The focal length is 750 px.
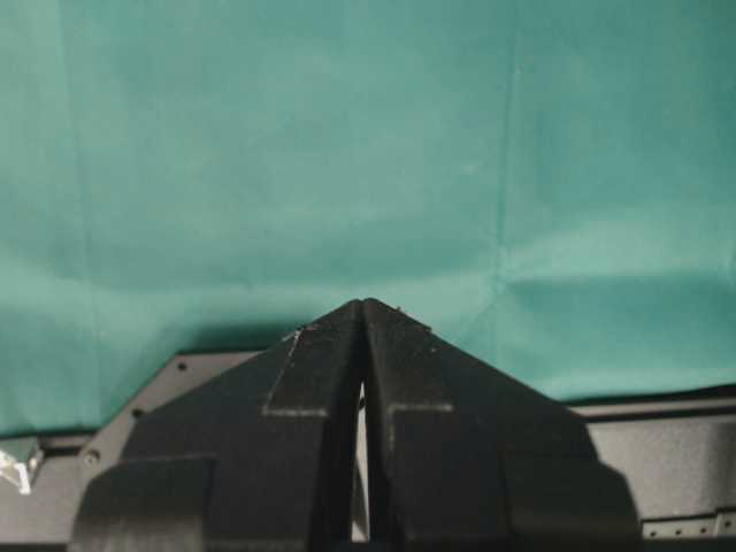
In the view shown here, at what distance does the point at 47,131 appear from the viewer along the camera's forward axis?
1.180ft

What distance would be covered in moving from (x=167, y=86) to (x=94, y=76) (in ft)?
0.110

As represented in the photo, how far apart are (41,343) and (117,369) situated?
0.041 meters

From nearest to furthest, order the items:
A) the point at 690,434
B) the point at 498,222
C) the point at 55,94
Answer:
the point at 55,94, the point at 498,222, the point at 690,434

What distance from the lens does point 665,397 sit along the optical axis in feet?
1.512

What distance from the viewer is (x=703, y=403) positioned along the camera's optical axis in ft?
1.530

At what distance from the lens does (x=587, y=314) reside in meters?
0.432

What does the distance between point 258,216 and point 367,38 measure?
104 millimetres

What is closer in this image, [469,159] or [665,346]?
[469,159]

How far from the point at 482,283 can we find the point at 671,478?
0.642 ft

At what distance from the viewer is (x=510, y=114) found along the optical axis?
0.385 metres

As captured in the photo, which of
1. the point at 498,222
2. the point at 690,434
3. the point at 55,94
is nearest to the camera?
the point at 55,94

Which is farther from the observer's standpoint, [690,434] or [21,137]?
[690,434]

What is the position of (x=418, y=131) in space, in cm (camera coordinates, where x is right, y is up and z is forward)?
(2.8, 7.9, 38.2)

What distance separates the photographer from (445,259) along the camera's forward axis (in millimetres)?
409

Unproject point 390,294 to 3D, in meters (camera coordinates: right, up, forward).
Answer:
(0.014, -0.004, 0.412)

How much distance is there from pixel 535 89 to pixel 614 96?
0.043m

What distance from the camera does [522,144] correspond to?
39.1 centimetres

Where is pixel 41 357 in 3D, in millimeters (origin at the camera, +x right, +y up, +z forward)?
(-172, -37, 399)

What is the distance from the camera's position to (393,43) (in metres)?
0.365

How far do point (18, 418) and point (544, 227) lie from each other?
1.005 ft

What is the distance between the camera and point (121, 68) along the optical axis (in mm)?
354
